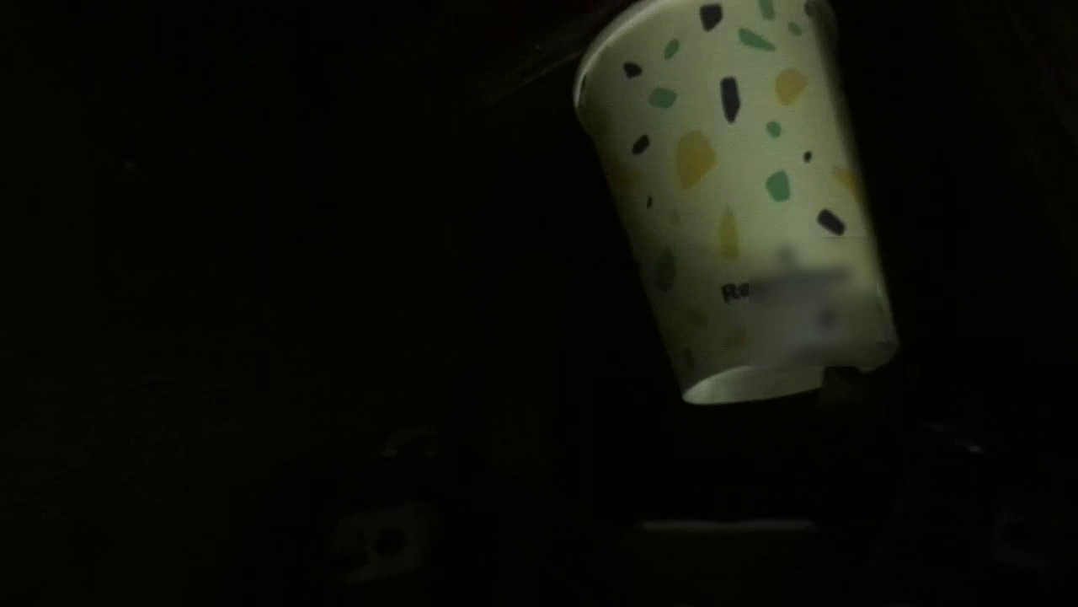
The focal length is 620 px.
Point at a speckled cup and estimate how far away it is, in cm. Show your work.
Position in the image: (725, 194)
Edges: (621, 216), (856, 169)
Apparent span = sqrt((856 - 621)^2 + (216 - 169)^2) = 240 px
Real span ≈ 6.8 cm
Distance = focal length * real span / apparent span = 620 * 6.8 / 240 = 17.6 cm
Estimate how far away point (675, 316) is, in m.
0.179
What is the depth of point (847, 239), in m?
0.165
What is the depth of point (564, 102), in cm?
23.6
